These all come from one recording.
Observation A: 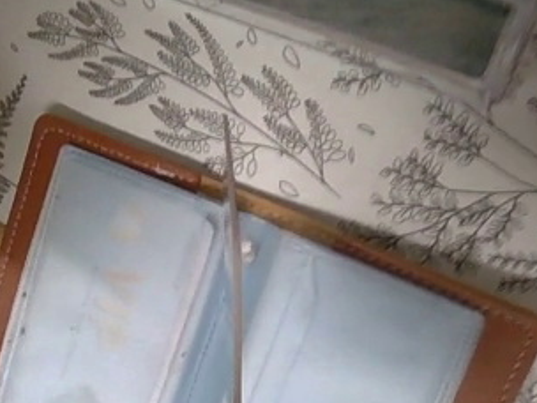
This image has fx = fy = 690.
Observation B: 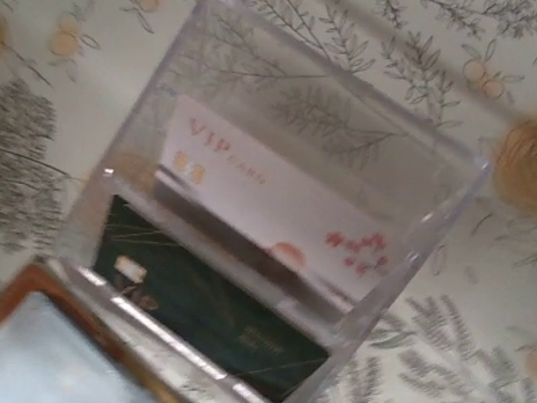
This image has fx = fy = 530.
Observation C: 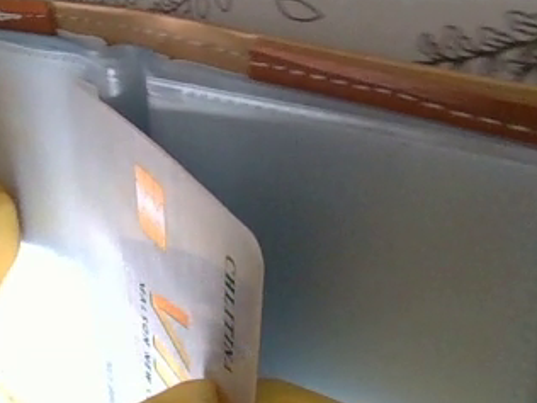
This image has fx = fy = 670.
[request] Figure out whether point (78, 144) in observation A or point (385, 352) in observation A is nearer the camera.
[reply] point (385, 352) in observation A
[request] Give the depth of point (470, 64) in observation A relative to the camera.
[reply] about 18 centimeters
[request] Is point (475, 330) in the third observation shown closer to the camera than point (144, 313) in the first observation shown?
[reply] yes
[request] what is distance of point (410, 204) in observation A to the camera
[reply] about 19 centimeters
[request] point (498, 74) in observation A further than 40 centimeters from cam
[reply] no
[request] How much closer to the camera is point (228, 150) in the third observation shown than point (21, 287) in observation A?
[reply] 12 centimeters
